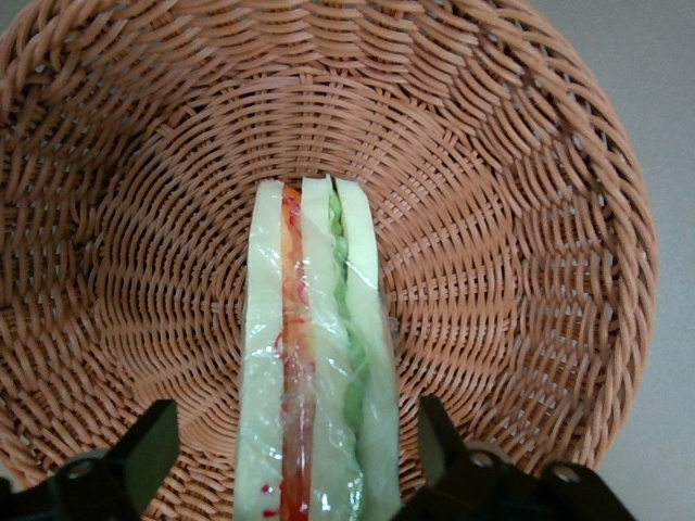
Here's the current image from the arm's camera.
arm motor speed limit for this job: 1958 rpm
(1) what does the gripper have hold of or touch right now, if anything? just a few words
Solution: nothing that i can see
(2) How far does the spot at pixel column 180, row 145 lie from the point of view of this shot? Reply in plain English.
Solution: In camera coordinates, the spot at pixel column 180, row 145 has a depth of 198 mm.
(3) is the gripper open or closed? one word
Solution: open
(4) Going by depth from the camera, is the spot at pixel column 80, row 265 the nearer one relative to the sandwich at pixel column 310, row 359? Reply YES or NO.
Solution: NO
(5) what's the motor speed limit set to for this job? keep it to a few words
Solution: 1958 rpm
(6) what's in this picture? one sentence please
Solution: a plastic-wrapped sandwich with red and green fillings sits in a round woven basket, with two dark gripper fingers at the bottom edge.
